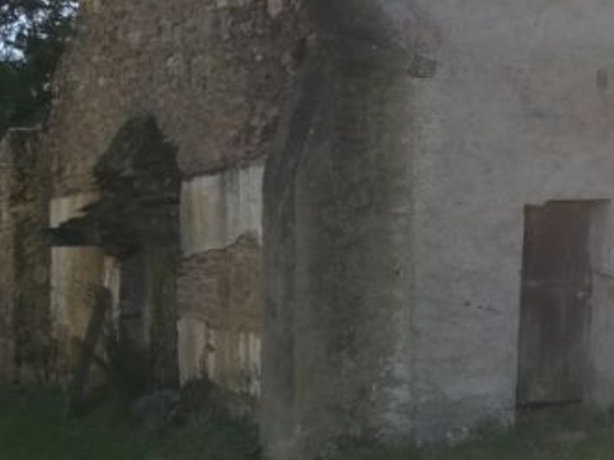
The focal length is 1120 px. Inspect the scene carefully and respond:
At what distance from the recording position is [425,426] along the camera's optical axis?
8664 mm

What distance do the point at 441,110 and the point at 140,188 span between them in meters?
3.60

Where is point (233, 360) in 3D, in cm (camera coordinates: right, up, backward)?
(-62, -111, -968)

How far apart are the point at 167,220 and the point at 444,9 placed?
3.66 metres

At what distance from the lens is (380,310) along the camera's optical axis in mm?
8569

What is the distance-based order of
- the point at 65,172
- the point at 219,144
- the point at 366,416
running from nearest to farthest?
the point at 366,416, the point at 219,144, the point at 65,172

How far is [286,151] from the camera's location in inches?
330

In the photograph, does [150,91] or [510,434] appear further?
[150,91]

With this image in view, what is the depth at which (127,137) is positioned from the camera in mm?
11610

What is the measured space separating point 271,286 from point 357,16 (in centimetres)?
227

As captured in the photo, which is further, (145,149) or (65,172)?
(65,172)

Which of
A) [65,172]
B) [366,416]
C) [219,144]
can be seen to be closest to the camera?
[366,416]

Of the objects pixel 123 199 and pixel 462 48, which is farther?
pixel 123 199

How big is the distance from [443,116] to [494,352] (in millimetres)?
1965

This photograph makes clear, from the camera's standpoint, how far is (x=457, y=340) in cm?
882

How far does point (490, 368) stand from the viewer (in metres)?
8.98

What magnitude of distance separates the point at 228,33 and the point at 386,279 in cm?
287

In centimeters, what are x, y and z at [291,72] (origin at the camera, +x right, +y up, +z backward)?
(-12, 125, -894)

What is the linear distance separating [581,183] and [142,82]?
4.88m

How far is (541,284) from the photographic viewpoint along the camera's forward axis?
32.0 feet

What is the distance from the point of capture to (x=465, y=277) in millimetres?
8854

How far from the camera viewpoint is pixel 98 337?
11985 millimetres

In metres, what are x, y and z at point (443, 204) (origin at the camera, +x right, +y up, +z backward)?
(1.08, 0.20, -8.78)
